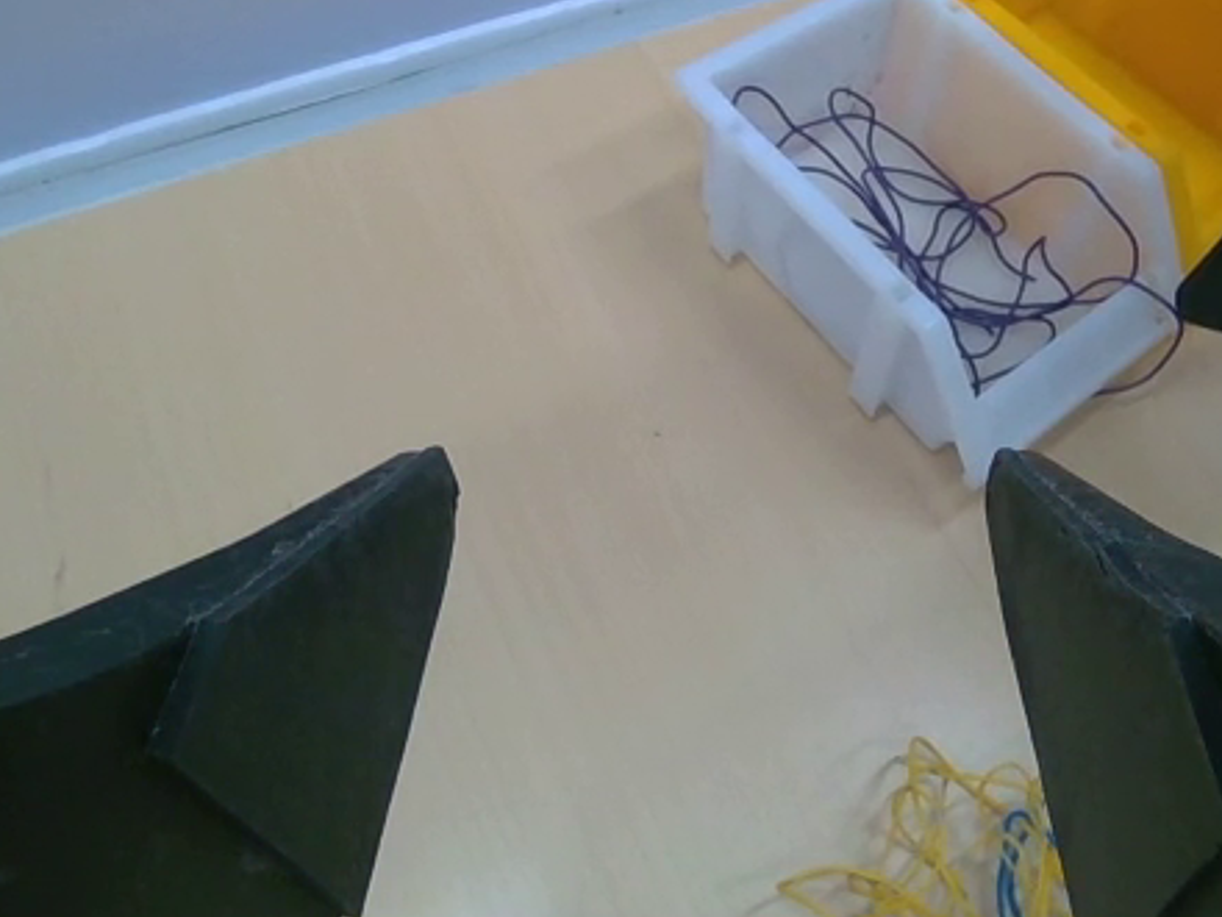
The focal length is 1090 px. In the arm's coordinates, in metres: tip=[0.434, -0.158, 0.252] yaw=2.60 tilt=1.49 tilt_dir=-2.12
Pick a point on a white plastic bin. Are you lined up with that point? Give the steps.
White plastic bin: at (892, 37)
Spot straight below the gripper: (698, 821)
Offset right in the image: about 0.073 m
Offset up in the image: about 0.298 m
Image right, in the arm's axes = (cos(yaw), sin(yaw)) = (cos(2.60), sin(2.60)) = (-0.857, 0.516)
Image up, in the arm's axes = (-sin(yaw), cos(yaw)) = (-0.516, -0.857)
Move = offset right * image right + offset up * image up = 0.073 * (-0.857, 0.516) + 0.298 * (-0.516, -0.857) = (-0.216, -0.218) m
Target = tip + move = (0.434, -0.158) + (-0.216, -0.218) = (0.218, -0.376) m
Distance to move = sqrt((-0.216)^2 + (-0.218)^2) = 0.307 m
Lined up (within 0.02 m)? 0.307 >= 0.02, so no
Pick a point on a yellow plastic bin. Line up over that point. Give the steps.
Yellow plastic bin: at (1120, 1)
Spot straight below the gripper: (698, 821)
Offset right in the image: about 0.188 m
Offset up in the image: about 0.352 m
Image right, in the arm's axes = (cos(yaw), sin(yaw)) = (cos(2.60), sin(2.60)) = (-0.857, 0.516)
Image up, in the arm's axes = (-sin(yaw), cos(yaw)) = (-0.516, -0.857)
Move = offset right * image right + offset up * image up = 0.188 * (-0.857, 0.516) + 0.352 * (-0.516, -0.857) = (-0.343, -0.205) m
Target = tip + move = (0.434, -0.158) + (-0.343, -0.205) = (0.091, -0.363) m
Distance to move = sqrt((-0.343)^2 + (-0.205)^2) = 0.400 m
Lined up to begin with (within 0.02 m)? 0.400 >= 0.02, so no
